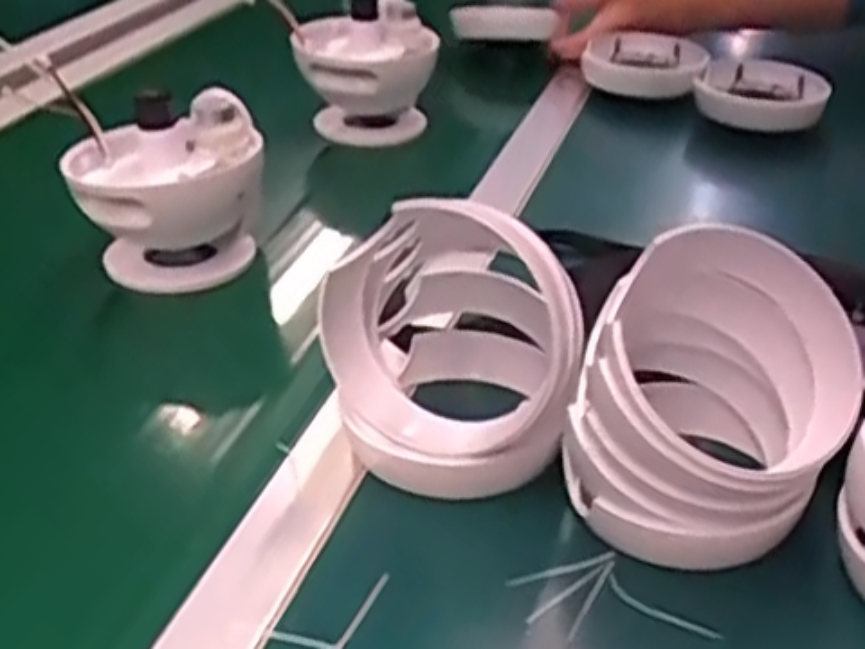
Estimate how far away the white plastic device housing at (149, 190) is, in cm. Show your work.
Edges: (78, 208), (261, 133)
Actual span ≈ 12.5 cm
Span in the image = √((261 - 78)² + (208 - 133)²) = 198 px
Focal length ≈ 1110 px
Depth = focal length · actual span / span in the image = 1110 · 12.5 / 198 = 70.1 cm
